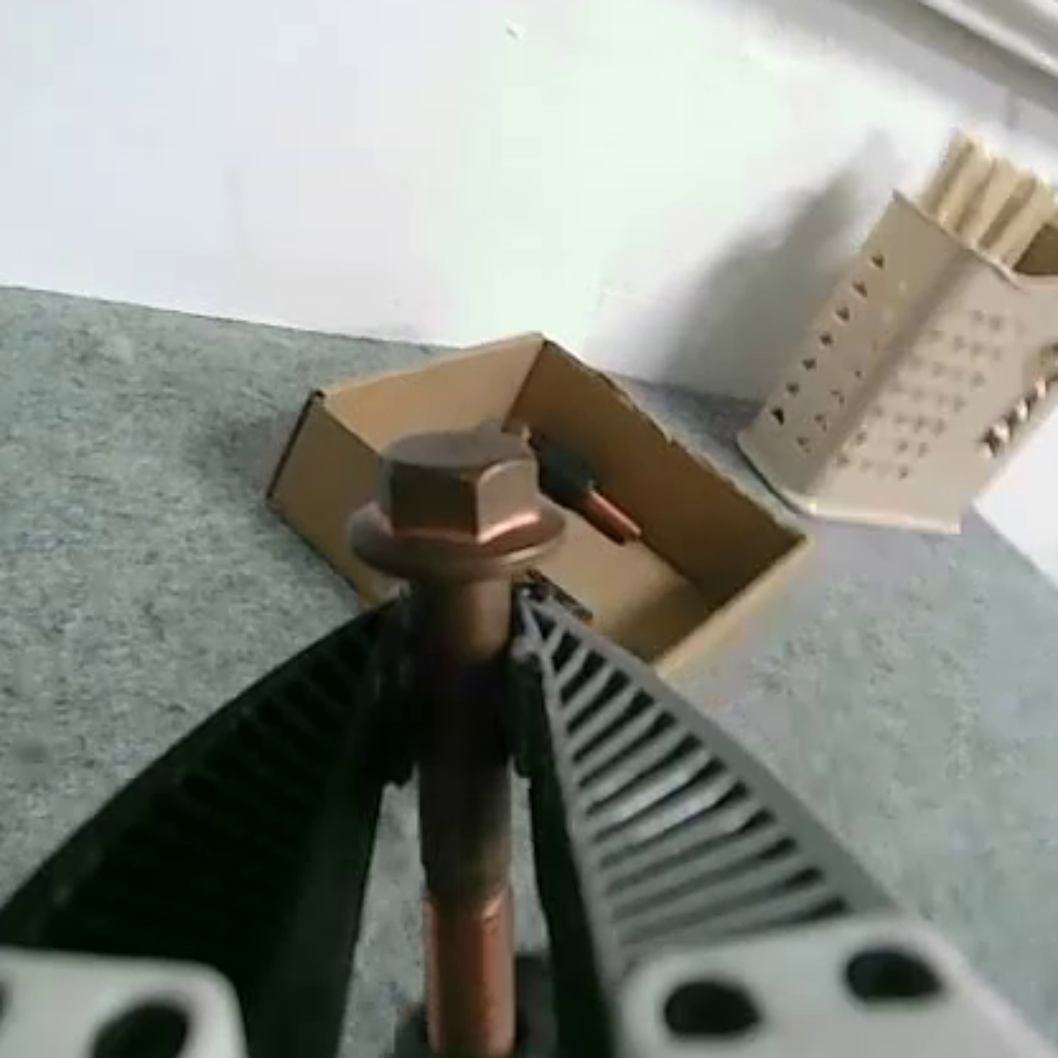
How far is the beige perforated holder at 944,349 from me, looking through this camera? Roughly 60.2 cm.
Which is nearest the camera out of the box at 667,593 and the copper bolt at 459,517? The copper bolt.
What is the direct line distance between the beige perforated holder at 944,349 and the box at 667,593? Roughly 22.2 cm.
